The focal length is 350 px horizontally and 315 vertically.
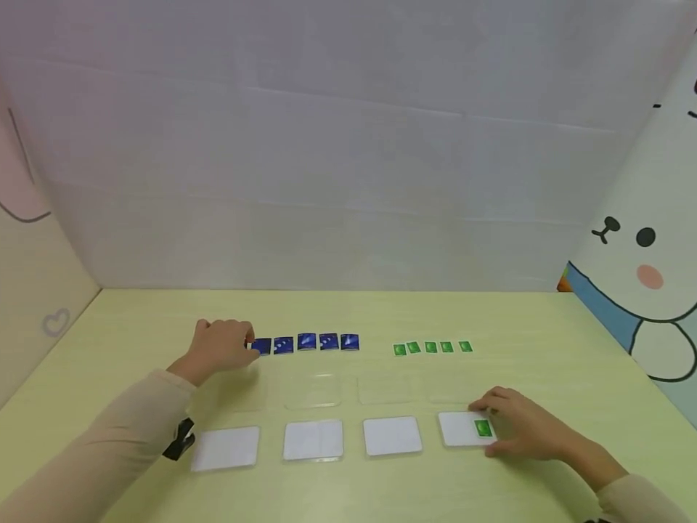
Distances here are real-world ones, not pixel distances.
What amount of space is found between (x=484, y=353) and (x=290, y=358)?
337mm

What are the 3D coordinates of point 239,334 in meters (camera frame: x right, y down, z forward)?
(-0.151, 0.112, 0.496)

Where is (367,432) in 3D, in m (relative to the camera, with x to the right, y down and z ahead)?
(0.027, 0.262, 0.479)

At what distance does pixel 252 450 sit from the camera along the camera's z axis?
0.452 metres

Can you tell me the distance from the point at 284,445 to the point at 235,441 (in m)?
0.063

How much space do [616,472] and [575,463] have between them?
4.2cm

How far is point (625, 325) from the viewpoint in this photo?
2.010 ft

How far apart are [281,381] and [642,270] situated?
65.8 centimetres

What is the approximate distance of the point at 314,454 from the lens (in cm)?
45.0

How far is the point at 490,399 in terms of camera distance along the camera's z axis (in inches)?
19.11

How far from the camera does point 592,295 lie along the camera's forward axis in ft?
2.299

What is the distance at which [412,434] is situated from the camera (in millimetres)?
478

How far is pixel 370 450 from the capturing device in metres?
0.461

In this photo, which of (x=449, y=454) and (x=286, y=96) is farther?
(x=286, y=96)

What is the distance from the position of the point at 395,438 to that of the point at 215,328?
0.301 m

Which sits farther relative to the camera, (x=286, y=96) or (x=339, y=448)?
(x=286, y=96)

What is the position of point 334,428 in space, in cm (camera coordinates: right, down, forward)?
(-1.9, 25.3, 47.9)

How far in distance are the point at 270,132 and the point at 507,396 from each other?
21.59 inches

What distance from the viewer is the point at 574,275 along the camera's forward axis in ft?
2.403

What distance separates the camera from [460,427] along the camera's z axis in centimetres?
48.4
